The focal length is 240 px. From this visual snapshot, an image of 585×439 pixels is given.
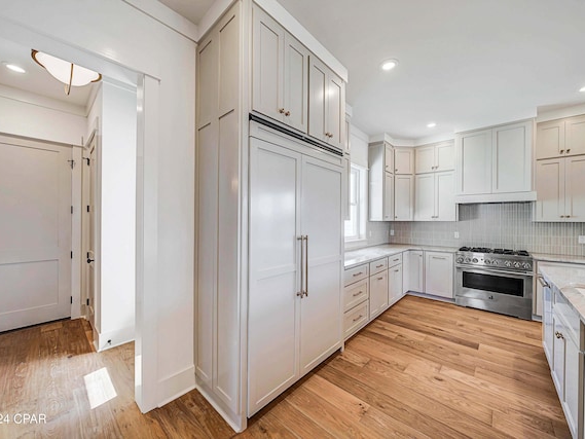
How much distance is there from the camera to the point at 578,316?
4.03 ft

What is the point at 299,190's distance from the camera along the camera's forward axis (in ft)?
6.30

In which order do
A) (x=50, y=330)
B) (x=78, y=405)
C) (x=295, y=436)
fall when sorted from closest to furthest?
(x=295, y=436) < (x=78, y=405) < (x=50, y=330)

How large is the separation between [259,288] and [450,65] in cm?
279

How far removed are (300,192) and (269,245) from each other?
50cm

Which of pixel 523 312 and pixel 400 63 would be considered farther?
pixel 523 312

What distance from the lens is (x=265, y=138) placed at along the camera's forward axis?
66.1 inches

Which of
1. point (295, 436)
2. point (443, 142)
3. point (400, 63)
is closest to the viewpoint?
point (295, 436)

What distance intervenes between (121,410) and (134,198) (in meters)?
1.99

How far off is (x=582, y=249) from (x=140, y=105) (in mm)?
5517

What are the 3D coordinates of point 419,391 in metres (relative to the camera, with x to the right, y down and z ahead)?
(1.04, 1.39, 1.94)

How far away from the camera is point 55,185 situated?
3.28 metres

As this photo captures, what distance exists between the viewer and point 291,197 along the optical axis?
1.85 m

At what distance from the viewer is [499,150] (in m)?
3.60

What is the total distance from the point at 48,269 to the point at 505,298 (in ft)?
20.4

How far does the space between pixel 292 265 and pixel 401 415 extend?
4.27ft

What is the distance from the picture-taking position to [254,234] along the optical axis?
63.2 inches

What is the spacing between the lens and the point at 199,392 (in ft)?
6.38

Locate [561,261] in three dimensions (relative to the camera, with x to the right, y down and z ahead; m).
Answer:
(3.41, 0.53, 2.96)

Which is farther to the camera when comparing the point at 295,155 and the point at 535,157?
the point at 535,157

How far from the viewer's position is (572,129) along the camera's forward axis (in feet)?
10.3

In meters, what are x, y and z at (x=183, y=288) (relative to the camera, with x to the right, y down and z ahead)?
(-0.84, 0.53, 1.92)

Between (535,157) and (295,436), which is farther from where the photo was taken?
(535,157)
